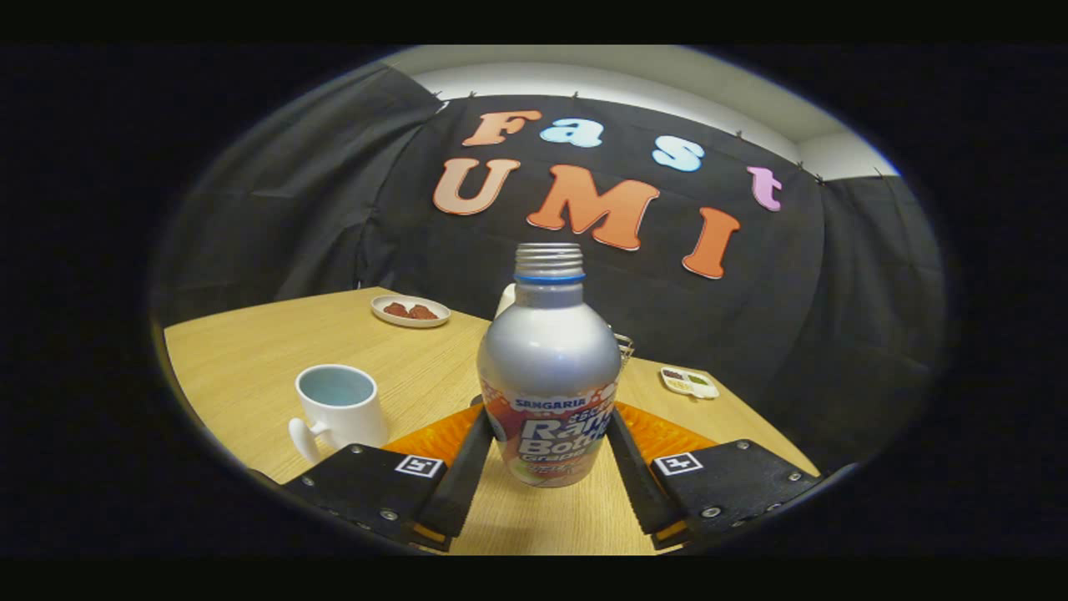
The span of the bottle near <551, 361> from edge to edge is 6 cm.
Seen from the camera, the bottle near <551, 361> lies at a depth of 10 cm.
